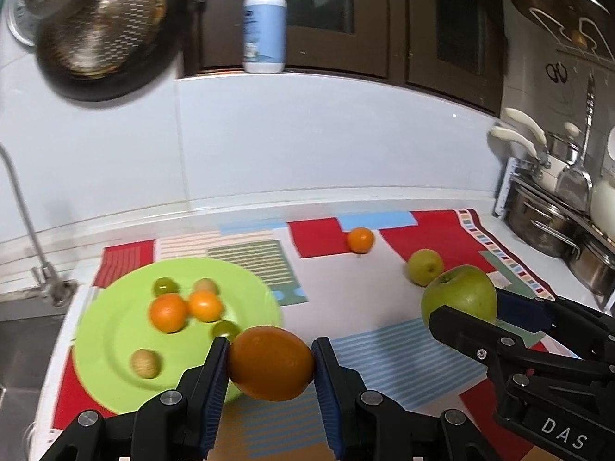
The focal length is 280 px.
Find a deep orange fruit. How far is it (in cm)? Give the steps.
Pixel: (205, 305)
Edge pixels: (188, 306), (223, 306)
Size in the image = 223 - 188 = 35 px
Actual size ~ 3.6 cm
Depth = focal length * actual size / size in the image = 280 * 3.6 / 35 = 28.8 cm
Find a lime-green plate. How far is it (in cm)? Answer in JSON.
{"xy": [115, 326], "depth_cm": 28.1}
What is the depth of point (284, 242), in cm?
42.4
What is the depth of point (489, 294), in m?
0.125
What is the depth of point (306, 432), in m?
0.202
